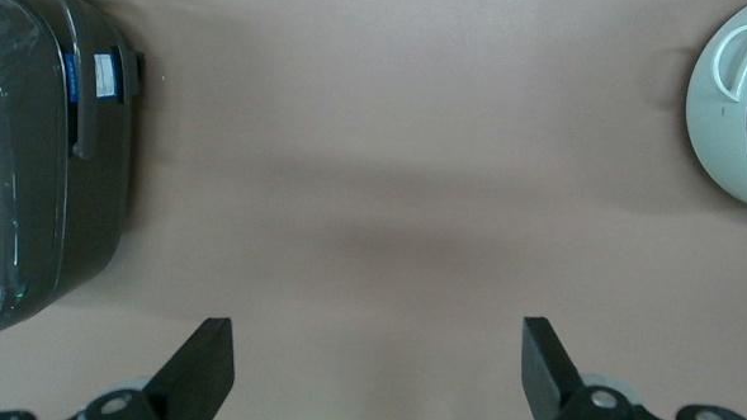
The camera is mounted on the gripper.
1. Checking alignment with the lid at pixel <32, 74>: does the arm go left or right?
Left
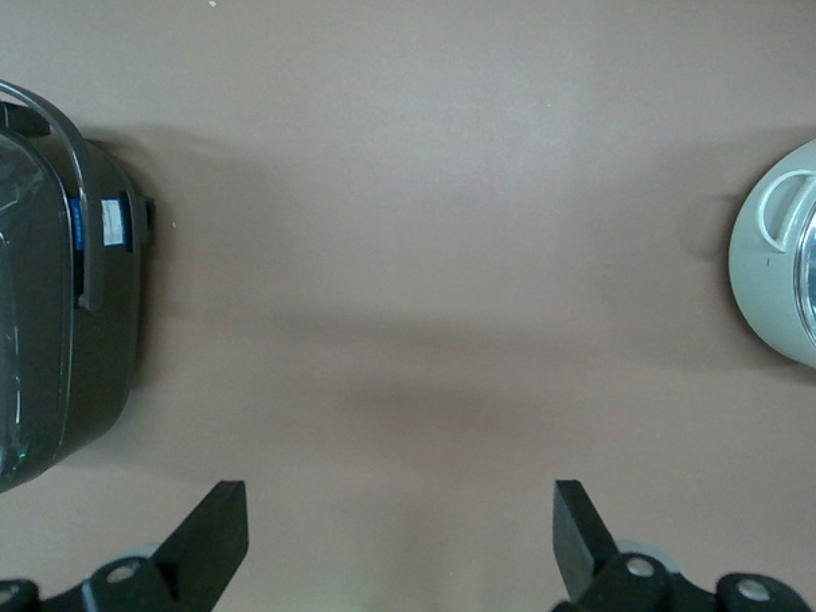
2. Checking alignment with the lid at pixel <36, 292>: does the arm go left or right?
Left
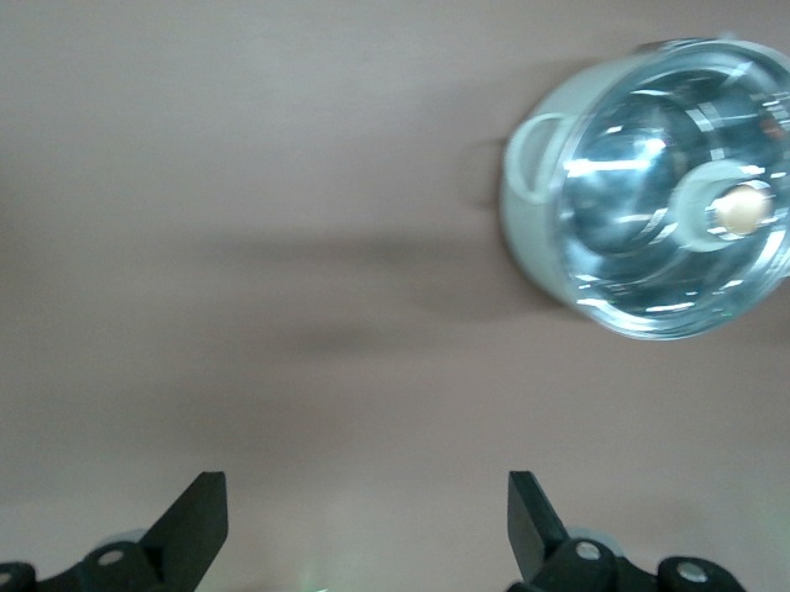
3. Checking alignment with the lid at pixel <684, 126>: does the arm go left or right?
Right
